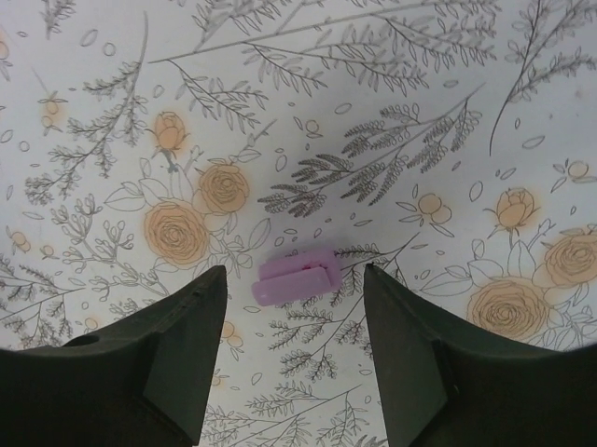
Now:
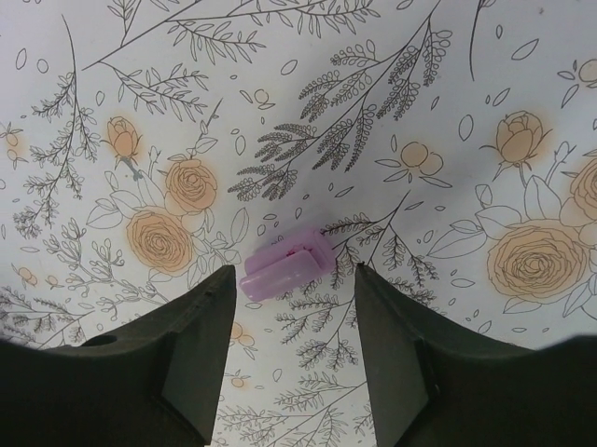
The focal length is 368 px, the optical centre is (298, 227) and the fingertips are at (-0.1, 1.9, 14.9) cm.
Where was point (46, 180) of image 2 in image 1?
[75, 152]
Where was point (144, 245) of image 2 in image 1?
[158, 234]
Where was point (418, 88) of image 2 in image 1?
[445, 151]
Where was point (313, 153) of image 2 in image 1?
[345, 184]
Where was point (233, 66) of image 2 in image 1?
[294, 95]
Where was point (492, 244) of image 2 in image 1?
[475, 290]
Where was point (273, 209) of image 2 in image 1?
[295, 225]
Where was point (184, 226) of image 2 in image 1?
[205, 224]
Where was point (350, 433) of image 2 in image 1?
[311, 443]
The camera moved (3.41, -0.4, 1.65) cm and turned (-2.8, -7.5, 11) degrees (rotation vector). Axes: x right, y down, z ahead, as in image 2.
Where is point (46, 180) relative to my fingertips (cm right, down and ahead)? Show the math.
Same point in image 1: (75, 152)
Lens distortion: small
With the camera's turn undone = (75, 152) rotated by (2.8, 7.5, -11) degrees = (124, 176)
Disparity in x = 124 − 46 = 78 px
Pixels from centre = 124 − 298 = -174 px
Depth = (focal length × move right − pixels from centre × move ahead) / disparity = (368 × 3.41 − (-174) × 1.65) / 78 = (1254.88 − (-287.1)) / 78 = 1541.98 / 78 = 19.8 cm
Right of the camera ≈ -13.8 cm
Down from the camera ≈ -2.6 cm
Offset = (right, down, depth) − fingertips = (-13.8, -2.6, 19.8) − (-0.1, 1.9, 14.9) = (-13.7, -4.5, 4.9) cm
Would closing now pinch that exact spot? no
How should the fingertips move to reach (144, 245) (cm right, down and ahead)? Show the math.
Same point in image 1: (158, 234)
Lens distortion: small
With the camera's turn undone = (158, 234) rotated by (2.8, 7.5, -11) degrees = (213, 237)
Disparity in x = 213 − 144 = 69 px
Pixels from centre = 213 − 298 = -85 px
Depth = (focal length × move right − pixels from centre × move ahead) / disparity = (368 × 3.41 − (-85) × 1.65) / 69 = (1254.88 − (-140.25)) / 69 = 1395.13 / 69 = 20.2 cm
Right of the camera = (x − centre x) × depth / focal length = (144 − 298) × 20.2 / 368 = -8.5 cm
Down from the camera = (y − centre y) × depth / focal length = (245 − 227) × 20.2 / 368 = 1.0 cm
Offset = (right, down, depth) − fingertips = (-8.5, 1.0, 20.2) − (-0.1, 1.9, 14.9) = (-8.4, -0.9, 5.3) cm
Would closing now pinch that exact spot? no
